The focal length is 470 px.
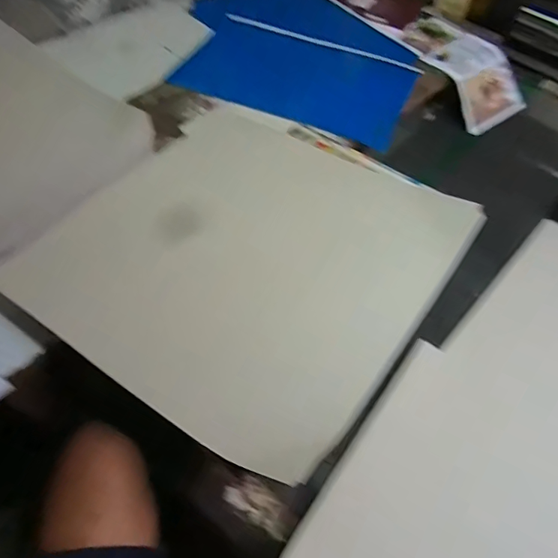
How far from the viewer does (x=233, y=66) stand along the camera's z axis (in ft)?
3.750

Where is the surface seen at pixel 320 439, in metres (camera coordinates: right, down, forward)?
(0.041, 0.157, 0.444)

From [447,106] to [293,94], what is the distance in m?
0.384

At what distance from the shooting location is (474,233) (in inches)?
23.86

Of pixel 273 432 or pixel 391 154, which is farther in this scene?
pixel 391 154

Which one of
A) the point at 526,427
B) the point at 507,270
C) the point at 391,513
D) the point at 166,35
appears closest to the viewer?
the point at 526,427

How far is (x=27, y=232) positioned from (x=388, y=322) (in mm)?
473

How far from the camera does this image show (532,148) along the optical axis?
3.382 feet

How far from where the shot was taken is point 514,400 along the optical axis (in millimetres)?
621

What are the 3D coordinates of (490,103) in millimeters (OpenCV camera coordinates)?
(473, -392, 1065)

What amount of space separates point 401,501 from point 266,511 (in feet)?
0.801

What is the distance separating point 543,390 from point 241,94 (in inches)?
37.45

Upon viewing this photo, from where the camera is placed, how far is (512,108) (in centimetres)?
108.5

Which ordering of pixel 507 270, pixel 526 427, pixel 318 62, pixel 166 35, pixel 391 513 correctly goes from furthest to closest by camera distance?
pixel 318 62
pixel 166 35
pixel 507 270
pixel 391 513
pixel 526 427

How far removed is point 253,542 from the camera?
0.515 metres

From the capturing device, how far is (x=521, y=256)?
805 millimetres

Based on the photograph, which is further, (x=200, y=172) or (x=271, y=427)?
(x=200, y=172)

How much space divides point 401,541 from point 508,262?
0.485 meters

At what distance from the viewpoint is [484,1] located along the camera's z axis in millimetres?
1262

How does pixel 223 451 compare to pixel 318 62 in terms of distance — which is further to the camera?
pixel 318 62

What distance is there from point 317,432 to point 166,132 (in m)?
0.582

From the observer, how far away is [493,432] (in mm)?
624

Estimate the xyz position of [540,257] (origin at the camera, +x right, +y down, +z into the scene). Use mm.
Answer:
(450, -36, 802)
